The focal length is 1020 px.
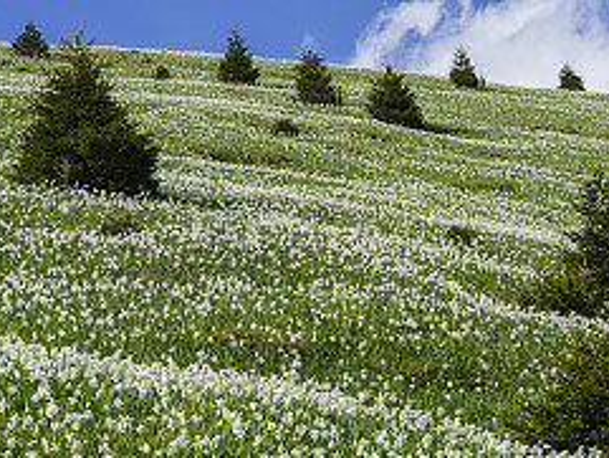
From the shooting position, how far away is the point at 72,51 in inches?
938

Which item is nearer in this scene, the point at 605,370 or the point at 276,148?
the point at 605,370

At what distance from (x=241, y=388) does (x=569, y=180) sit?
95.9 feet

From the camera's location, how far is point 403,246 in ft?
64.0

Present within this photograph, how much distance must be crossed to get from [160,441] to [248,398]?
1.46 m

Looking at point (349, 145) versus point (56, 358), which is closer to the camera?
point (56, 358)

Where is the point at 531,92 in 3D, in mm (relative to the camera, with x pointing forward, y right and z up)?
(75767, 16889, 10354)

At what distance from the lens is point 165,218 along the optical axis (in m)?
19.6

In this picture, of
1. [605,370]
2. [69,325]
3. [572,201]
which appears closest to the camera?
[605,370]

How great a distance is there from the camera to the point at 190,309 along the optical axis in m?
13.2

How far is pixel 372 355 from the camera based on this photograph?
1169 cm

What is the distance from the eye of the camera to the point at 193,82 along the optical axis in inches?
2404

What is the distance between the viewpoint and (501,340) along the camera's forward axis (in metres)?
12.7

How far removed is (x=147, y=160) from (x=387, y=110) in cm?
2756

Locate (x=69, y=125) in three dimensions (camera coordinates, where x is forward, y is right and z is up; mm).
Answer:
(22820, -4578, 2116)

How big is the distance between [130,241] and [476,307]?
5.83 m

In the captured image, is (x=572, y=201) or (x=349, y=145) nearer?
(x=572, y=201)

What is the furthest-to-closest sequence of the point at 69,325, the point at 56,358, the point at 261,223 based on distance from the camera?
the point at 261,223 → the point at 69,325 → the point at 56,358

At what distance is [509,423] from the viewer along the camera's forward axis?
897 centimetres

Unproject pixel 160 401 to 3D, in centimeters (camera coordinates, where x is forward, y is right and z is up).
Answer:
(882, -110, -138)

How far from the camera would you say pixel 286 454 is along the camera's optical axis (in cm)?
759

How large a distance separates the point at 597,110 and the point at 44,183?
49.6m

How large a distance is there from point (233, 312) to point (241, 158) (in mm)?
21855
